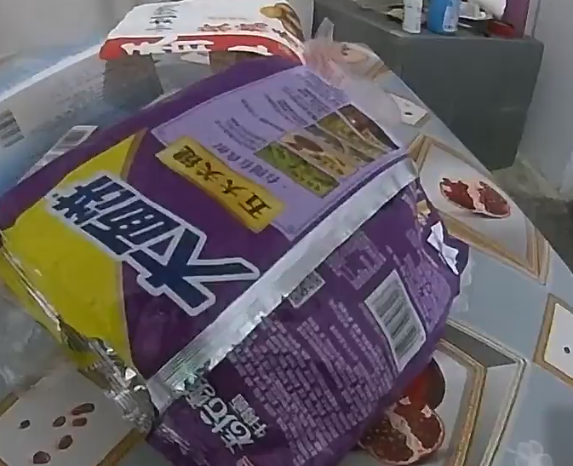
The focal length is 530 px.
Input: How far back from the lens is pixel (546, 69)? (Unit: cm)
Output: 134.8cm
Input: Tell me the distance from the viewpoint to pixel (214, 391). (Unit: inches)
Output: 7.0in
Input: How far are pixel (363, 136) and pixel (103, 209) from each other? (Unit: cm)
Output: 14.3cm
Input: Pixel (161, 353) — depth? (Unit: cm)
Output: 16.9cm
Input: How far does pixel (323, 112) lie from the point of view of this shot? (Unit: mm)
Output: 271mm
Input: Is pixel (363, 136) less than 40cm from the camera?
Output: yes
